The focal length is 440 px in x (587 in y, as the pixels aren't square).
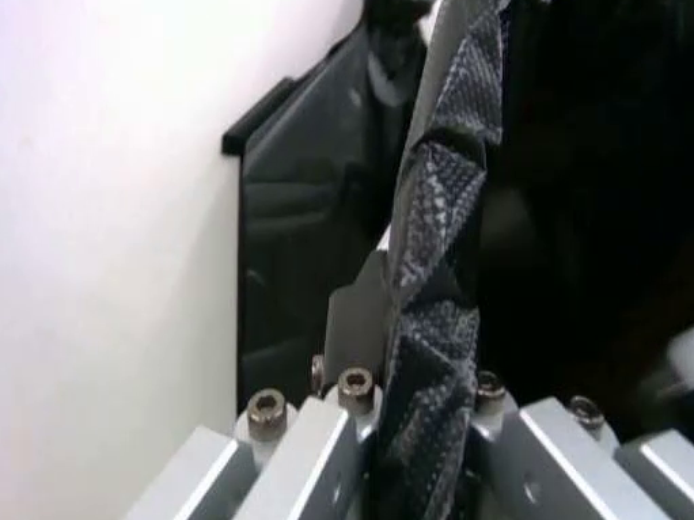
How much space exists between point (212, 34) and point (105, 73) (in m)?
0.097

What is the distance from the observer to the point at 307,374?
0.457 metres

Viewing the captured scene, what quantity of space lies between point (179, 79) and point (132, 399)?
245 mm

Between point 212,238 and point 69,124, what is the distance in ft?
0.466

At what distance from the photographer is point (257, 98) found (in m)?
0.438

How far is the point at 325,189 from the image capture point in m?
0.431

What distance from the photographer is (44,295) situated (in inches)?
16.00

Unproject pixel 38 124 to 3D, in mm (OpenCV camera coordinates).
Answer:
(-264, -87, 381)

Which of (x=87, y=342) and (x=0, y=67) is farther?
(x=87, y=342)

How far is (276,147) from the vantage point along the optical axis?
0.406 metres

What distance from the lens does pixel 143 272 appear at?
1.418 feet

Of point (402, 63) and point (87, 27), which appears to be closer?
point (87, 27)

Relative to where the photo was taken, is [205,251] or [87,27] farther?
[205,251]

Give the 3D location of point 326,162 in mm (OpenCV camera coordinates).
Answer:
(-19, -71, 428)

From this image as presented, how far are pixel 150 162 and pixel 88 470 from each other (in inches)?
9.74

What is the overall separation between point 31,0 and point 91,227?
0.474 feet

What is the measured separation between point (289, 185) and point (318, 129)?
1.93 inches

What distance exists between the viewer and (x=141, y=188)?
418 mm

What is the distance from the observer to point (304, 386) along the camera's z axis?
45.8cm

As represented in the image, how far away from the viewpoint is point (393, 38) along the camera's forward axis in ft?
1.422

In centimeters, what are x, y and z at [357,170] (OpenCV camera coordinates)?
(1.1, -6.7, 44.2)
